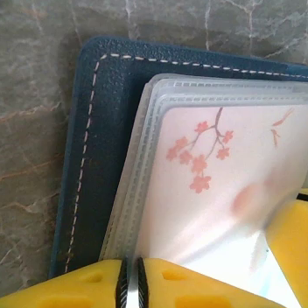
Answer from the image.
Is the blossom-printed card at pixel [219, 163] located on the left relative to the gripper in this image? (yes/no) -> no
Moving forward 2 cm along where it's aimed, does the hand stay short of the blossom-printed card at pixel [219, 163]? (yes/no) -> no
